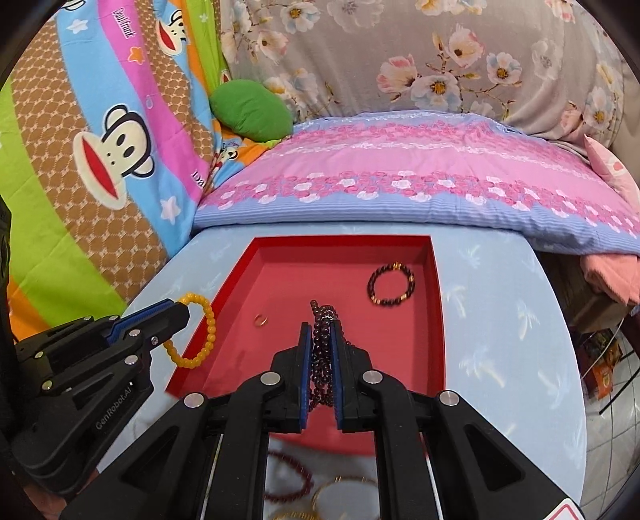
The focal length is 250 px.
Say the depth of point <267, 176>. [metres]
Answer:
approximately 0.572 m
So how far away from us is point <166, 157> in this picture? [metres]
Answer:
approximately 0.442 m
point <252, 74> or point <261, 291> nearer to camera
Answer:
point <261, 291>
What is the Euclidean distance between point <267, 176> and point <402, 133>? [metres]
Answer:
approximately 0.465 m
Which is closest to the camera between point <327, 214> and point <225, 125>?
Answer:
point <327, 214>
